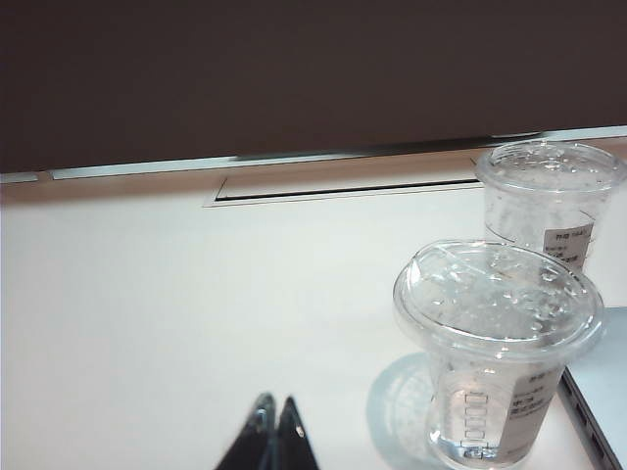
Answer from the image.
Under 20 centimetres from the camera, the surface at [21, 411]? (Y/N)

N

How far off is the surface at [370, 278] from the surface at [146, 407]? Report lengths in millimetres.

216 millimetres

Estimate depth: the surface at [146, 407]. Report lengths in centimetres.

30.9 centimetres

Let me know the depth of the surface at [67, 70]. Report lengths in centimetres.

65.2 centimetres

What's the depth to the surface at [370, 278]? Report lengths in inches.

16.5 inches

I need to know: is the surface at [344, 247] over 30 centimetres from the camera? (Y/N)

Y

